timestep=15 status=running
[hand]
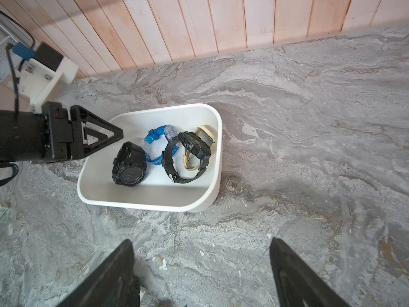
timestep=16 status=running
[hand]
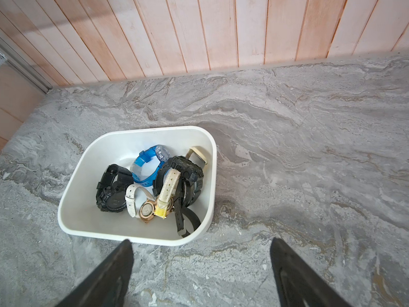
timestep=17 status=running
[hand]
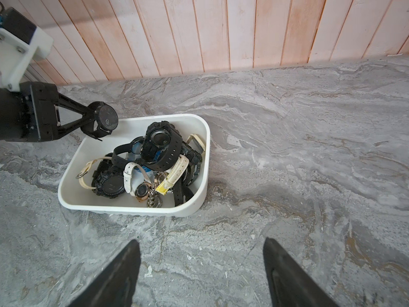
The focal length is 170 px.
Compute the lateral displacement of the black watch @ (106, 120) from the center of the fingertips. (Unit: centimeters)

left 15.5

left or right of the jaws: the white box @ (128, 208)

left

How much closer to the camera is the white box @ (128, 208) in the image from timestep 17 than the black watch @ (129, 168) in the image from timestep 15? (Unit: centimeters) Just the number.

5.9

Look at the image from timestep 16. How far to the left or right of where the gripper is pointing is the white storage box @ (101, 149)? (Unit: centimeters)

left 19.8

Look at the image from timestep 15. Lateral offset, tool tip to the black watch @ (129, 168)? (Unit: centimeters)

left 12.8

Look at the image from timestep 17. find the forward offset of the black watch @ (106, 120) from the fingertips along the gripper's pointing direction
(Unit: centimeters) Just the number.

19.9

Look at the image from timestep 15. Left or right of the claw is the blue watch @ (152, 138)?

left

